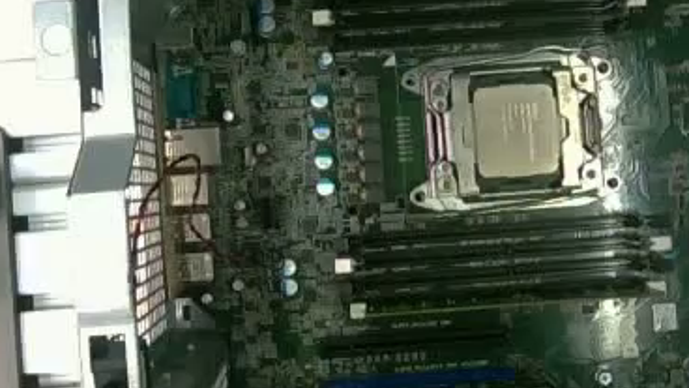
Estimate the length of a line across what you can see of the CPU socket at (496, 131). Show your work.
Real span ≈ 8.3 cm
Edges: (428, 135), (600, 126)
Span in the image = √((600 − 428)² + (135 − 126)²) = 172 px
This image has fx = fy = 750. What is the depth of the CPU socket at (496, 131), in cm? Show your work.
Distance = focal length × real span ÷ span in the image = 750 × 8.3 ÷ 172 = 36.2 cm
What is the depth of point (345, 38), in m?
0.357
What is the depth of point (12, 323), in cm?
36.4
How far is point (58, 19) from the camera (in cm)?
22.2
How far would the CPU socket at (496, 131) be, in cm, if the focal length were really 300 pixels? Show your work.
Distance = focal length × real span ÷ span in the image = 300 × 8.3 ÷ 172 = 14.5 cm
